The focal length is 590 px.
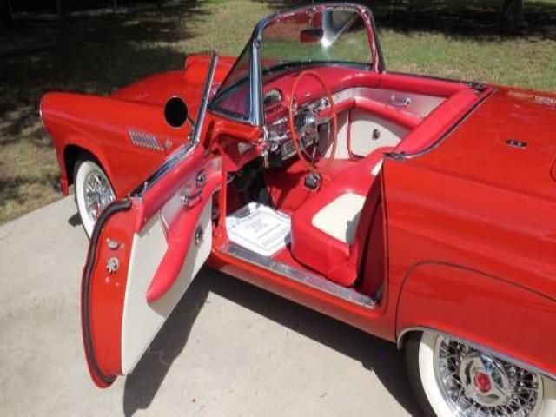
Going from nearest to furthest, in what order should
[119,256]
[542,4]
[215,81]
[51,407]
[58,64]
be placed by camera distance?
[119,256] < [51,407] < [215,81] < [58,64] < [542,4]

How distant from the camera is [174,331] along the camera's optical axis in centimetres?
309

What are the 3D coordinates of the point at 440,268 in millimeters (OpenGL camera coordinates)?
(555, -207, -2018)

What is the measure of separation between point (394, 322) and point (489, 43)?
854 centimetres

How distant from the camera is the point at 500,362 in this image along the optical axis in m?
2.12

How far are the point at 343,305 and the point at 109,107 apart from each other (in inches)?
71.0

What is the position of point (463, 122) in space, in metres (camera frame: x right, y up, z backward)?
(0.82, 0.38, -2.61)

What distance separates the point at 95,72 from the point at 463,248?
7232mm

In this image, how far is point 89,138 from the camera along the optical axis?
3395mm

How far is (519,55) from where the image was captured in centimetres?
877

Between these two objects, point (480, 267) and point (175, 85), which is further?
point (175, 85)

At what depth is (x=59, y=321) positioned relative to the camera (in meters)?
3.23

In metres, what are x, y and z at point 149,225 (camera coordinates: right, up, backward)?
(-0.51, -0.07, -2.33)

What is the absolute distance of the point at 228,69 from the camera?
3855mm

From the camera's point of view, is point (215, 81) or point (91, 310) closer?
point (91, 310)

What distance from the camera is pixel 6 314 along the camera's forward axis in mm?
3307

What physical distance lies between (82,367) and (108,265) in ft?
2.97

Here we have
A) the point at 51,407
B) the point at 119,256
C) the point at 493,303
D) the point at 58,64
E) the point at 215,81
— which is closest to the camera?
the point at 493,303

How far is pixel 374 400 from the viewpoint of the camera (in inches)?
103

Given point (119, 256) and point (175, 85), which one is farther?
point (175, 85)

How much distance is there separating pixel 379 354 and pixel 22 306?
2.03 metres

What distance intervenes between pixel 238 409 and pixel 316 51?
213 cm

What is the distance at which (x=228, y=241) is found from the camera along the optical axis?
2.94 metres
